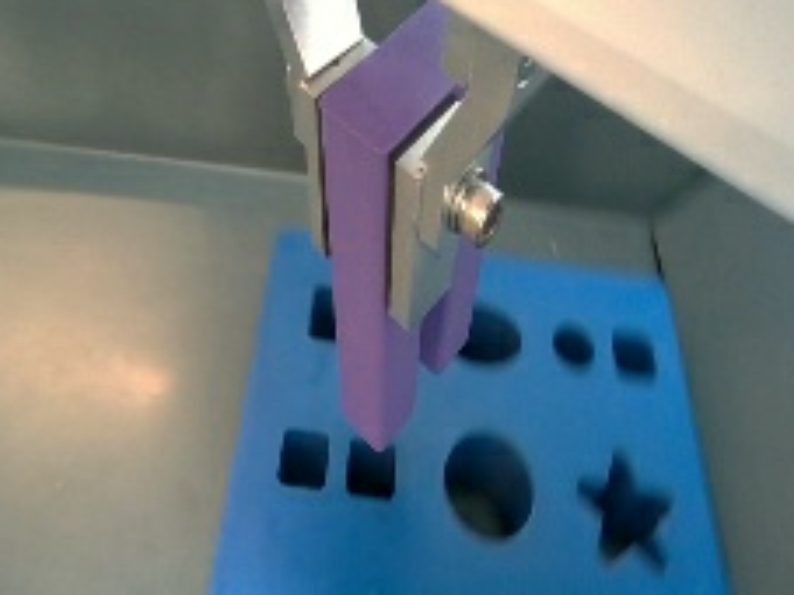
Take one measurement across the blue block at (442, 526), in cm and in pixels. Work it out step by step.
Physical size: about 22.8 cm
Endpoints: (225, 526), (711, 526)
Apparent size = 711 - 225 = 486 px
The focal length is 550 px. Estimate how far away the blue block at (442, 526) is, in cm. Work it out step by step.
Distance from the camera = focal length * physical size / apparent size = 550 * 22.8 / 486 = 25.8 cm
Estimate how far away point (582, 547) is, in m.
0.250
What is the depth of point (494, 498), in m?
0.300
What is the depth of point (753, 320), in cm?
31.0
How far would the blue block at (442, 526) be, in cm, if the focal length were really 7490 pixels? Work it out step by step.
Distance from the camera = focal length * physical size / apparent size = 7490 * 22.8 / 486 = 351.4 cm
